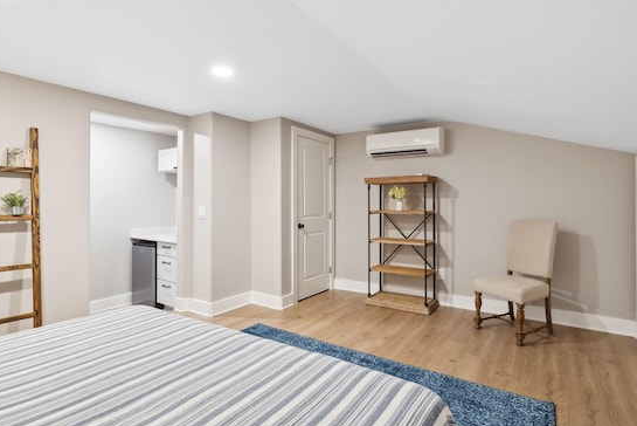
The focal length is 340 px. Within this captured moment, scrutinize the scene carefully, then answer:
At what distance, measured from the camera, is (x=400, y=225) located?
4.40 meters

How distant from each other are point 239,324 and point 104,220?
7.00ft

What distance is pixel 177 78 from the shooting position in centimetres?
265

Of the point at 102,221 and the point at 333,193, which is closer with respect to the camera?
the point at 102,221

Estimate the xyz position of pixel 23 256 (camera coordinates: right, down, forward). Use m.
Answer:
(-2.25, 0.33, 2.60)

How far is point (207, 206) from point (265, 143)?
1012 mm

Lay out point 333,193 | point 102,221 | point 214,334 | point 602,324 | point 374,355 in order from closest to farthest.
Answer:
point 214,334 → point 374,355 → point 602,324 → point 102,221 → point 333,193

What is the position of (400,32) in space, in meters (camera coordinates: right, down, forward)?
(0.43, -0.96, 1.77)

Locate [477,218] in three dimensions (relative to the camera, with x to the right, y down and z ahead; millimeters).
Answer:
(1820, 56, 3887)

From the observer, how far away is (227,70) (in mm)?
2492

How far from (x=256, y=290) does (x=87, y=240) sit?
6.16 ft

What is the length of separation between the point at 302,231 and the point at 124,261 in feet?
7.34

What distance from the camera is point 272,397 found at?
112 cm

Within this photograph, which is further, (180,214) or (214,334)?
(180,214)

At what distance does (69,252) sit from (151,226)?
169 centimetres

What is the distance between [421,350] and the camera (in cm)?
286

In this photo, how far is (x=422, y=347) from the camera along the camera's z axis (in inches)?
116

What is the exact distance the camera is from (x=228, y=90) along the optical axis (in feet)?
9.70

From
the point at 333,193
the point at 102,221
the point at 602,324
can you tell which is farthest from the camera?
the point at 333,193

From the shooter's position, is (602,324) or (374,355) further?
(602,324)

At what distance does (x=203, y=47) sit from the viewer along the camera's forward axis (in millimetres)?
2090

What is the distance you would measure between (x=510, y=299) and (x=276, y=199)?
8.38 ft

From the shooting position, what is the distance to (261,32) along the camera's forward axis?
1.89 m
